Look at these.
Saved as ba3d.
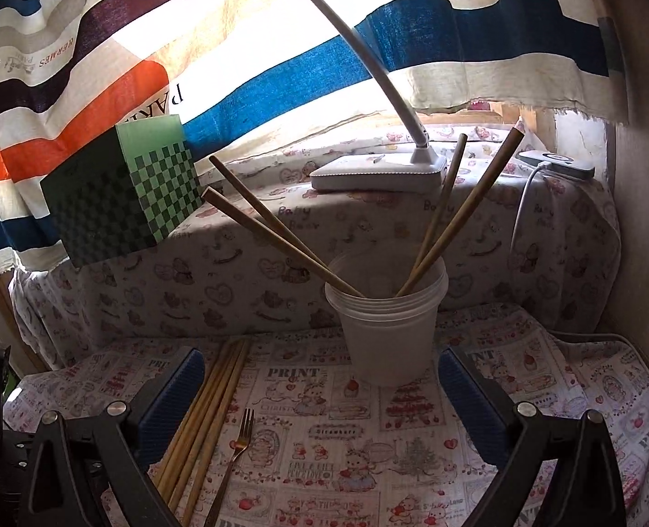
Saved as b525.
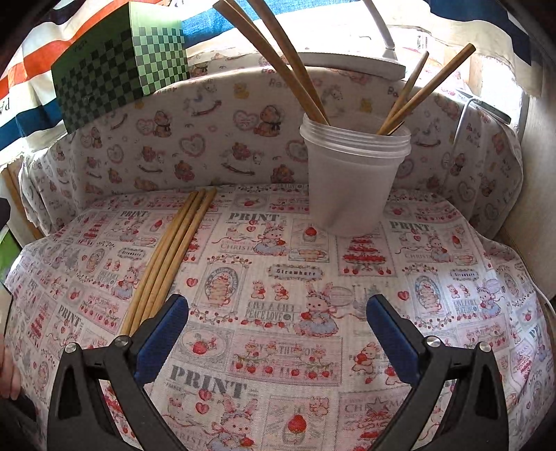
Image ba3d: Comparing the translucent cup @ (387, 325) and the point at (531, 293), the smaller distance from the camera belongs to the translucent cup @ (387, 325).
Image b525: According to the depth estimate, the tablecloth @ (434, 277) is 6.1 inches from the camera.
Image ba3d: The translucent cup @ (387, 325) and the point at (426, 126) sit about 11.4 inches from each other.
